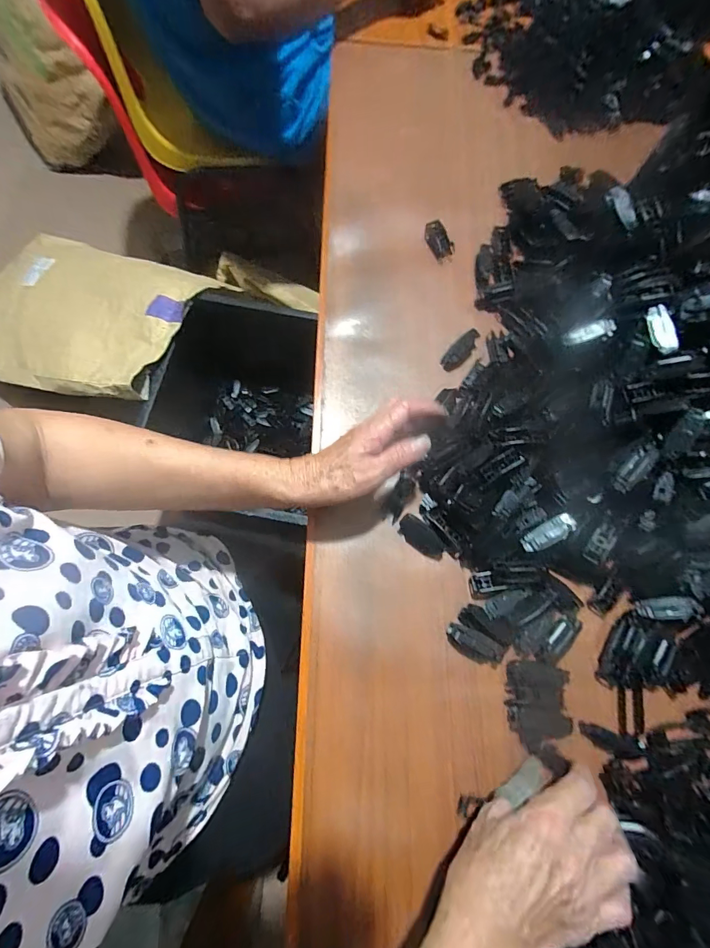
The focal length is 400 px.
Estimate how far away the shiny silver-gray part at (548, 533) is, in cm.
35.2
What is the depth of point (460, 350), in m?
0.433
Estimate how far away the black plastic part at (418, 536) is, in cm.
38.3
